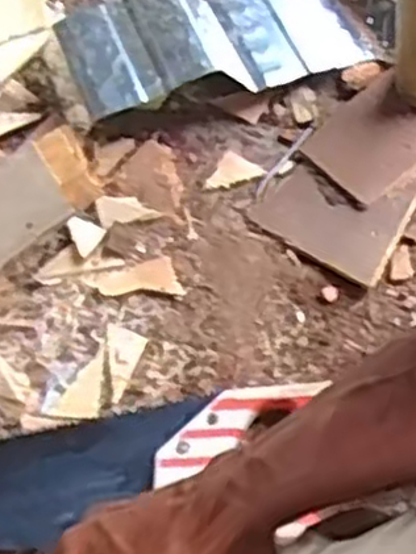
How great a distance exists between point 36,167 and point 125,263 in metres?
0.114

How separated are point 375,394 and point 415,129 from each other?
0.456 meters

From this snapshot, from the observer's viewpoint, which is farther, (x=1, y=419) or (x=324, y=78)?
(x=324, y=78)

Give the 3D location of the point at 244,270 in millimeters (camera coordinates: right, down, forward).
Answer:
(33, -7, 804)

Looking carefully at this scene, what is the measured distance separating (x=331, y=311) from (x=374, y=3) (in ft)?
1.071

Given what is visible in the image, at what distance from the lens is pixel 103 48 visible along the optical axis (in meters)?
0.824

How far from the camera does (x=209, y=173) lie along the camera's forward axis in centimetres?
84.0

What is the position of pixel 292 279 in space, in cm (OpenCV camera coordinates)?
(7.5, 0.2, 79.6)

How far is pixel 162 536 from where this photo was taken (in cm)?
48.2

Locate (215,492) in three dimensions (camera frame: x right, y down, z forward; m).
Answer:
(0.005, 0.106, 0.475)

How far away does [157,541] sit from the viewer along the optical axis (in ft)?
1.581

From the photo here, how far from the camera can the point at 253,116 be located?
86.5 centimetres

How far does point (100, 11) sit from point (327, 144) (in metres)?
0.250

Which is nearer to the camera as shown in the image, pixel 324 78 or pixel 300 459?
pixel 300 459

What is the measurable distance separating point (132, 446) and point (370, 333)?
21.6cm

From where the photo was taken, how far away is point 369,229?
0.796m

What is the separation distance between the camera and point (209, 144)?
2.799 feet

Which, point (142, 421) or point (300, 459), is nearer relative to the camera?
point (300, 459)

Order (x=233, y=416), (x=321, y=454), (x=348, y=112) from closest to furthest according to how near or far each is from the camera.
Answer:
(x=321, y=454), (x=233, y=416), (x=348, y=112)

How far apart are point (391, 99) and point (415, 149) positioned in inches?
2.06

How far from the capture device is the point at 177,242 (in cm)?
80.8

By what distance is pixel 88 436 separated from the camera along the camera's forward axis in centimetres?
75.7

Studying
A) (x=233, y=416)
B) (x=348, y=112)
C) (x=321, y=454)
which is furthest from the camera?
(x=348, y=112)
